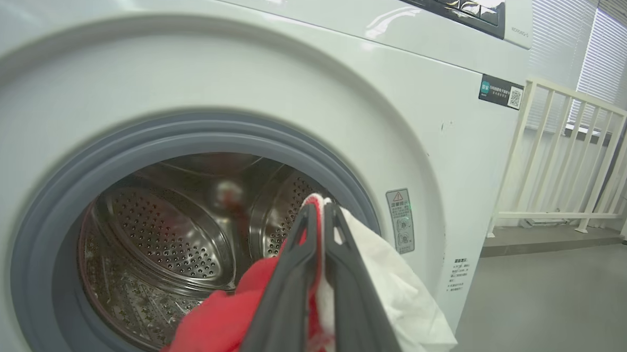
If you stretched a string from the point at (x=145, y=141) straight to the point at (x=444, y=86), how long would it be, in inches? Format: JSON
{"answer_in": 10.5}
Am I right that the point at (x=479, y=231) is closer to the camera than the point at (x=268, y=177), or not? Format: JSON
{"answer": true}
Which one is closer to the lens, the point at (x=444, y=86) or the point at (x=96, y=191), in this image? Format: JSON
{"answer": "point at (x=96, y=191)"}
